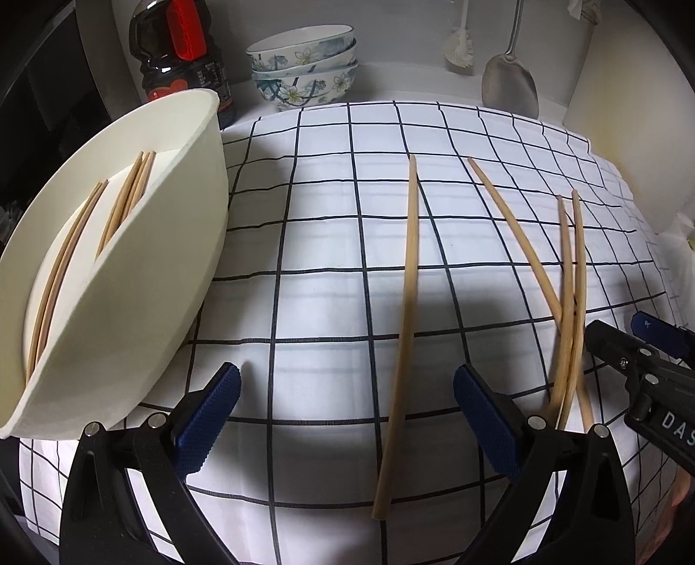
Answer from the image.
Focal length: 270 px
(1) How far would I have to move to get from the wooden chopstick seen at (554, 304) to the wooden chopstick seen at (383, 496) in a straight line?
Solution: 14.3 centimetres.
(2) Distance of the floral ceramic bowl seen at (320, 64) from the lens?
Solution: 18.3 centimetres.
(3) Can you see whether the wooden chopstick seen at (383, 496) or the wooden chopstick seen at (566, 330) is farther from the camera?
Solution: The wooden chopstick seen at (566, 330).
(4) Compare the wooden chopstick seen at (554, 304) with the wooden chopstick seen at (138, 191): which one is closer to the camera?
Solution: The wooden chopstick seen at (554, 304).
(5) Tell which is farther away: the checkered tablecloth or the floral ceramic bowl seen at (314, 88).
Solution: The floral ceramic bowl.
